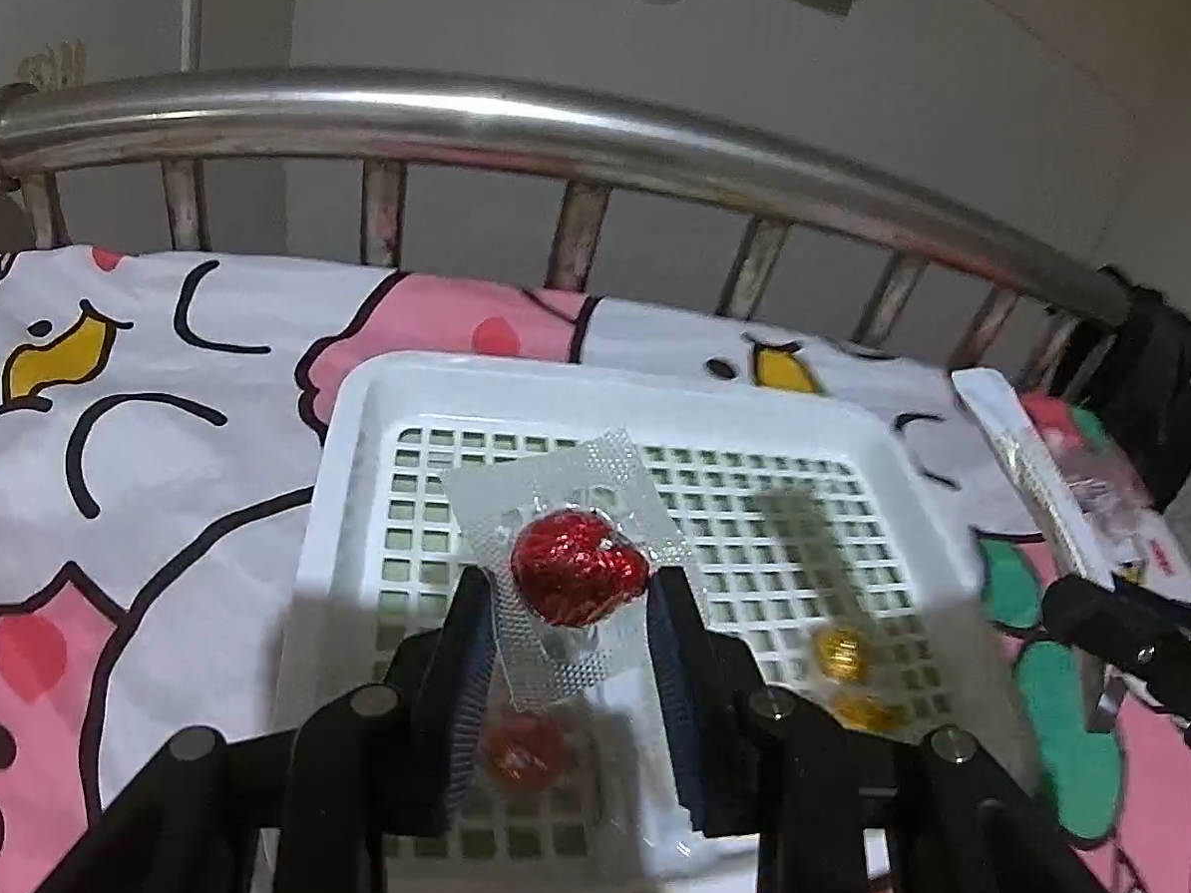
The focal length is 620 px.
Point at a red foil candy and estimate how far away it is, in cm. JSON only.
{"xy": [576, 566], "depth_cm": 12.0}
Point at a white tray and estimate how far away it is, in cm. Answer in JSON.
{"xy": [341, 529], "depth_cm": 22.2}
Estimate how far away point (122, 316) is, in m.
0.319
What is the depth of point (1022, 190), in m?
1.408
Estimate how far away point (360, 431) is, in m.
0.260
